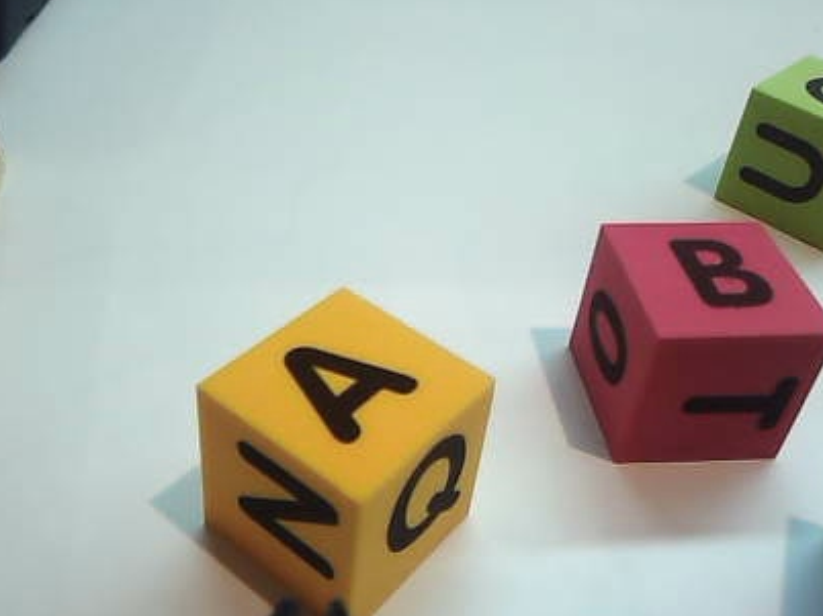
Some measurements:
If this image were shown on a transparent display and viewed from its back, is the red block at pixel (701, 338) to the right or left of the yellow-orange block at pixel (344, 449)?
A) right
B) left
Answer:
B) left
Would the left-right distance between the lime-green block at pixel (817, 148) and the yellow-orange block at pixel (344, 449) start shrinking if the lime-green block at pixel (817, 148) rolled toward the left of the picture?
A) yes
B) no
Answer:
A) yes
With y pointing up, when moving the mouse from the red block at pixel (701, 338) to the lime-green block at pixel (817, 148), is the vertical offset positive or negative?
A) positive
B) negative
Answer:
A) positive
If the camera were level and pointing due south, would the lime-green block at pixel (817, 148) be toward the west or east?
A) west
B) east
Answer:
A) west
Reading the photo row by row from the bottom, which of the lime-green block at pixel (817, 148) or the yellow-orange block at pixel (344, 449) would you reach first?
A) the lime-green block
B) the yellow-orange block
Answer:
B) the yellow-orange block
